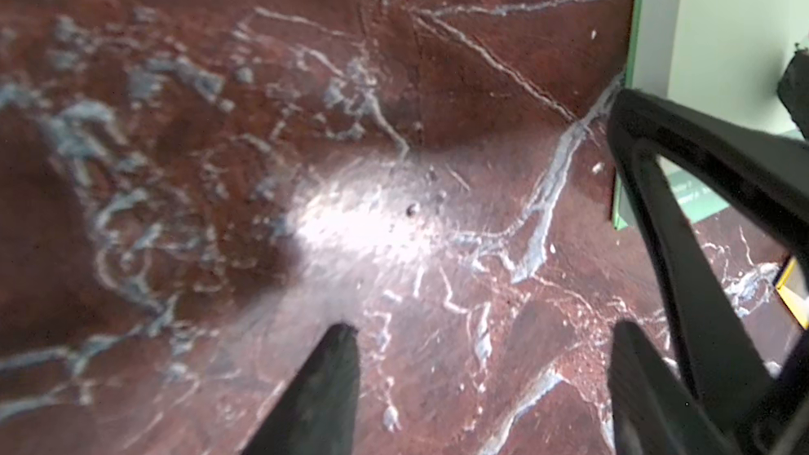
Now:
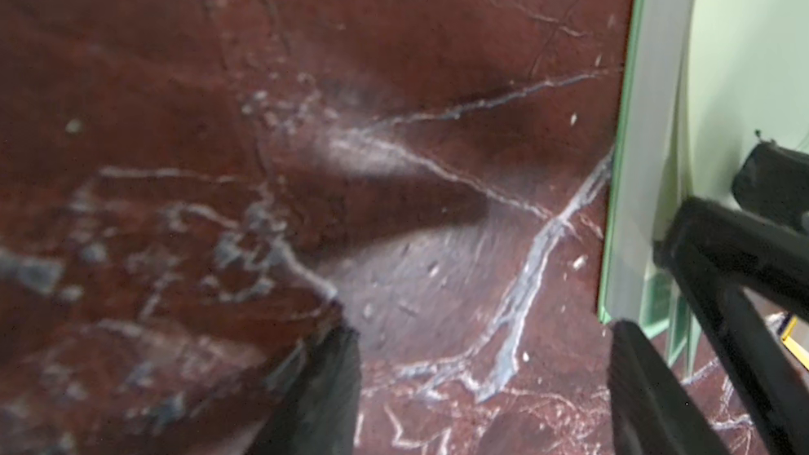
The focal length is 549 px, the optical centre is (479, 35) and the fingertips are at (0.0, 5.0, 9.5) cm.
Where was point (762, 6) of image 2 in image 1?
out of view
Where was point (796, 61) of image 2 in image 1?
[775, 2]
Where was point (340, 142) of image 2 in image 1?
[418, 19]
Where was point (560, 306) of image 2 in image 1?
[581, 206]
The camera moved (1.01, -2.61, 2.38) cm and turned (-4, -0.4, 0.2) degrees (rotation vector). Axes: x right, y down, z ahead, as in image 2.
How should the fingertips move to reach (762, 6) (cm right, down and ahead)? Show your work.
Match in image 1: out of view, so can't triangulate
Depth by eye ≈ 11.7 cm
Right of the camera = (x - centre x) * depth / focal length = (762 - 479) * 11.7 / 549 = 6.0 cm
Down from the camera = (y - centre y) * depth / focal length = (6 - 35) * 11.7 / 549 = -0.6 cm
From the fingertips = (right, down, depth) - fingertips = (6.0, -0.6, 11.7) - (0.0, 5.0, 9.5) = (6.0, -5.6, 2.2) cm
Between the fingers? no
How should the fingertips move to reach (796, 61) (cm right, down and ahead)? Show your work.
Match in image 1: (775, 2)
Lens distortion: small
With the camera's turn undone = (775, 2) rotated by (4, 0.4, -0.2) degrees = (782, -38)
Parallax in y = -38 - 61 = -99 px
Pixels from centre = -38 - 35 = -73 px
Depth = (focal length * move down - pixels from centre * move ahead) / parallax = (549 * (-2.61) - (-73) * 2.38) / (-99) = (-1432.89 - (-173.74)) / (-99) = -1259.15 / (-99) = 12.7 cm
Right of the camera = (x - centre x) * depth / focal length = (796 - 479) * 12.7 / 549 = 7.3 cm
Down from the camera = (y - centre y) * depth / focal length = (61 - 35) * 12.7 / 549 = 0.6 cm
From the fingertips = (right, down, depth) - fingertips = (7.3, 0.6, 12.7) - (0.0, 5.0, 9.5) = (7.3, -4.4, 3.2) cm
Between the fingers? no
